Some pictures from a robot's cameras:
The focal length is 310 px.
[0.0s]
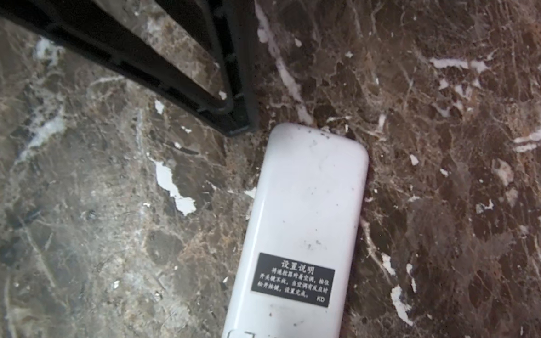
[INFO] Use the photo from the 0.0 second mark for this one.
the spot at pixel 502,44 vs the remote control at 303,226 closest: remote control at 303,226
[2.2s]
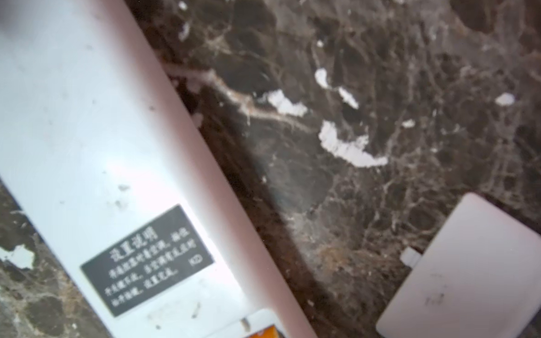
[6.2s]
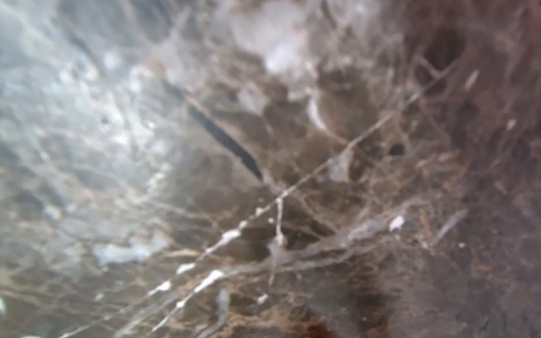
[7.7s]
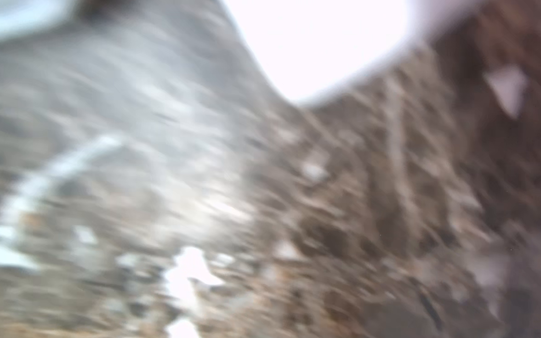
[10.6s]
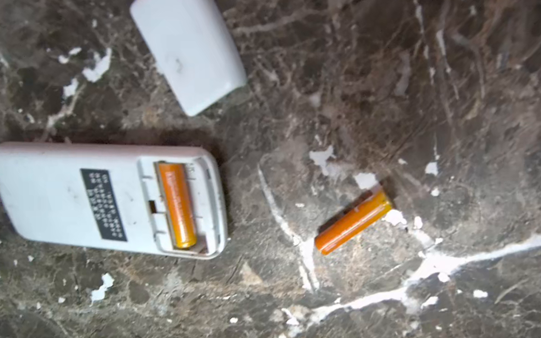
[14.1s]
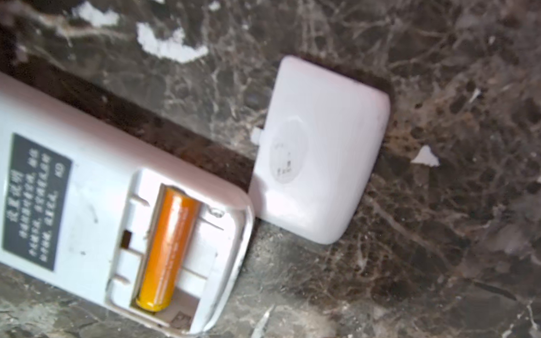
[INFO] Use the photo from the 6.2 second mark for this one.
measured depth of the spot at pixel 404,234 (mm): 68
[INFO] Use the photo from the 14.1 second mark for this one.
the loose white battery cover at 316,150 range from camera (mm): 97
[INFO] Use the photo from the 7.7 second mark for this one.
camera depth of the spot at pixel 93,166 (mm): 75
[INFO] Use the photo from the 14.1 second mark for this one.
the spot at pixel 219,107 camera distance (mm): 107
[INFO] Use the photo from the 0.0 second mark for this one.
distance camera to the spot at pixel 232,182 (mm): 174
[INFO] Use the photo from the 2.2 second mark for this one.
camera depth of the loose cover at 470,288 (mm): 76
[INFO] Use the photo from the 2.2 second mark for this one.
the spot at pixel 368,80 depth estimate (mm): 88
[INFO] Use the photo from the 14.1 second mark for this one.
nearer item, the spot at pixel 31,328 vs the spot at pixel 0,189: spot at pixel 0,189
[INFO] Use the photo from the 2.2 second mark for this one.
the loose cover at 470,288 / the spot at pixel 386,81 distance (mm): 60
